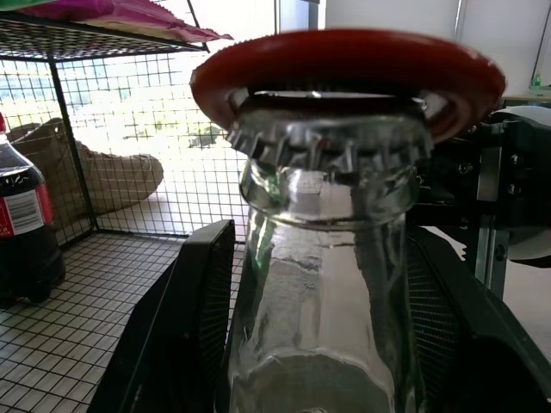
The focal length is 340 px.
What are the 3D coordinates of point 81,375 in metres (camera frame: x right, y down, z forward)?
(-0.122, 0.105, 0.208)

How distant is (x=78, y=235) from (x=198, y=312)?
393 mm

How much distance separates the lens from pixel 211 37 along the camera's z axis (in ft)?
0.870

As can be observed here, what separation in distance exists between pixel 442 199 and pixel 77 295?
29.4 centimetres

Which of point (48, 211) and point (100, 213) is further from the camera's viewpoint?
point (100, 213)

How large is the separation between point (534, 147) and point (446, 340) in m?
0.082

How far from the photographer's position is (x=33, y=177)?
253mm

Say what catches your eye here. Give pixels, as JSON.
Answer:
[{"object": "crimped cap", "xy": [331, 143]}]

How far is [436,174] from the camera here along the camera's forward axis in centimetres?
12.8

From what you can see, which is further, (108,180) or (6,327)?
(108,180)

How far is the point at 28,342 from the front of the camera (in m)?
0.235

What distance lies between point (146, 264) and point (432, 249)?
1.022 ft

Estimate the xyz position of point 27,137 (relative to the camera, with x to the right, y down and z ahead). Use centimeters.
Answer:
(-25.8, -7.2, 34.7)

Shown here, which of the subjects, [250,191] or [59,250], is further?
[59,250]

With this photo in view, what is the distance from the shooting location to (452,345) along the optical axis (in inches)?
2.40

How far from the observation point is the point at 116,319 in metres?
0.259

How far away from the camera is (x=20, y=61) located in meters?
0.325

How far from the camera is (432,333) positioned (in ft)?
0.218
